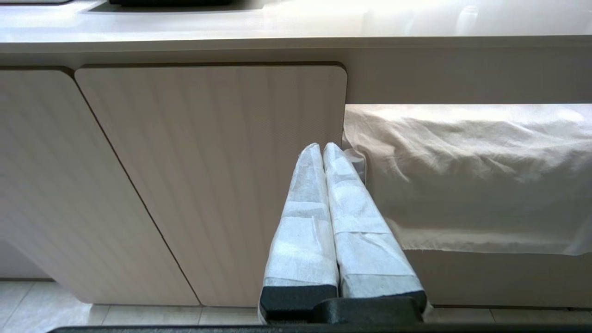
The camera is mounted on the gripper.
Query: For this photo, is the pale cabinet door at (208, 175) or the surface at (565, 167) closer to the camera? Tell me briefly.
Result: Closer: the pale cabinet door at (208, 175)
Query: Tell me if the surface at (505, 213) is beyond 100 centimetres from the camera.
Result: No
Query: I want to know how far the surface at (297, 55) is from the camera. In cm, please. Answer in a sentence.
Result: It's roughly 42.6 centimetres from the lens.
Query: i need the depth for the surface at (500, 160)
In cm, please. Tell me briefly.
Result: Estimated at 71.0 centimetres.
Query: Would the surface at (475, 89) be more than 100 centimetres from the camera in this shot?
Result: No
